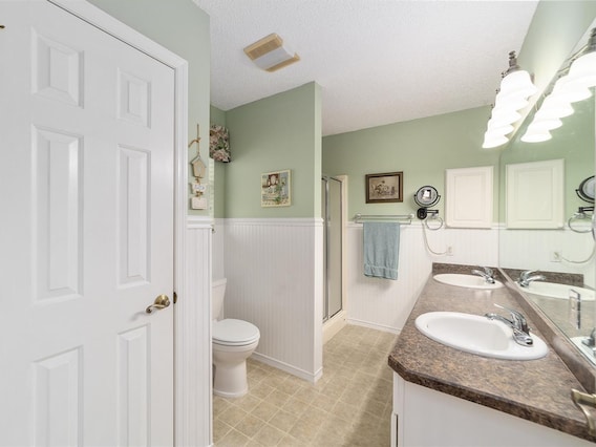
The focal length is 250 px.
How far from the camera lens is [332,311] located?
2.94 meters

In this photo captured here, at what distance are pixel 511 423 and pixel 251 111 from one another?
99.3 inches

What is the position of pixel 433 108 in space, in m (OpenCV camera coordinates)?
(1.34, -1.14, 2.49)

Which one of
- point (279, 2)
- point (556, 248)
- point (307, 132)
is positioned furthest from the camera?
point (307, 132)

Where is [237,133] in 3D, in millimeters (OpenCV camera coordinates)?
(-596, -882, 2439)

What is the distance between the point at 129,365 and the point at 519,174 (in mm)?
2327

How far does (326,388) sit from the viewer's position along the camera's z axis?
1925mm

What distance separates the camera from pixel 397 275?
276 cm

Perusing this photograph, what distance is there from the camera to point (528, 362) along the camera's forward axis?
0.84 meters

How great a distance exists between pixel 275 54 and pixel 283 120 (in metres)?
0.57

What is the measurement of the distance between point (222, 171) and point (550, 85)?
92.2 inches

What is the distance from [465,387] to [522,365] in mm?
283

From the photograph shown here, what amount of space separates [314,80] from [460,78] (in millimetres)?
1135

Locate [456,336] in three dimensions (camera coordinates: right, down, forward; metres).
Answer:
(0.75, 0.53, 1.19)

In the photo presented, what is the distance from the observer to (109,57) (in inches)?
37.0

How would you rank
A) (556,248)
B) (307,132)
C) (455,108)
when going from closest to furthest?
(556,248)
(307,132)
(455,108)

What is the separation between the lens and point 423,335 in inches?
39.9

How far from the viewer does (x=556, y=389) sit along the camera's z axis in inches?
27.7

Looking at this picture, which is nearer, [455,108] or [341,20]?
[341,20]

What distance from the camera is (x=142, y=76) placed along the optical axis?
3.43 feet

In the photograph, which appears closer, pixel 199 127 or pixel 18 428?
pixel 18 428

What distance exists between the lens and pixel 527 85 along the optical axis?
1211 mm

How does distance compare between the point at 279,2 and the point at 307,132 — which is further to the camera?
the point at 307,132
